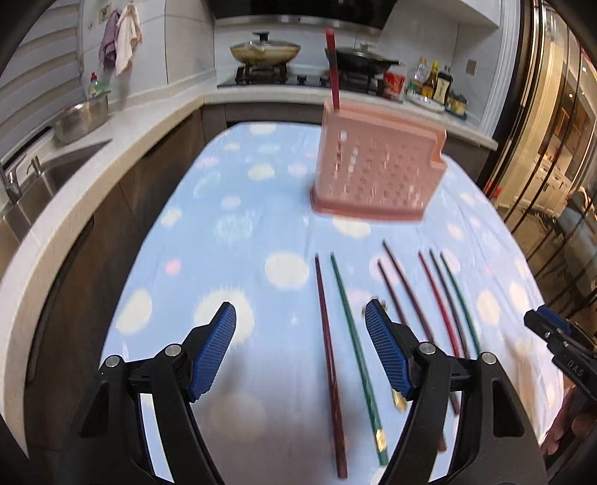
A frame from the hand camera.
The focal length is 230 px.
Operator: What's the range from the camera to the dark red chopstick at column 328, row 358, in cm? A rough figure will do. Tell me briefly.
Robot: Roughly 19 cm from the viewpoint.
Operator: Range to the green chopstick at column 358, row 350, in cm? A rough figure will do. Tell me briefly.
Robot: About 20 cm.
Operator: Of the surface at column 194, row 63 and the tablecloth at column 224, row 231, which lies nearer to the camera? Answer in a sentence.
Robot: I'd say the tablecloth at column 224, row 231.
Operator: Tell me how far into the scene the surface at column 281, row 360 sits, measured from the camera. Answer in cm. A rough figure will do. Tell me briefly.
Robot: 19 cm.
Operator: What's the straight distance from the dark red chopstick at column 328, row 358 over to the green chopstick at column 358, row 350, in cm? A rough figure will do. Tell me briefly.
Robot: 3 cm or so.
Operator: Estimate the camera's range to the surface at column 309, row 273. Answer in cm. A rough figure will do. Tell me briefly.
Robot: Somewhere near 25 cm.
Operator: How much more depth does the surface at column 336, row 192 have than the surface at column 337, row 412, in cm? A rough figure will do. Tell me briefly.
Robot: Around 14 cm deeper.
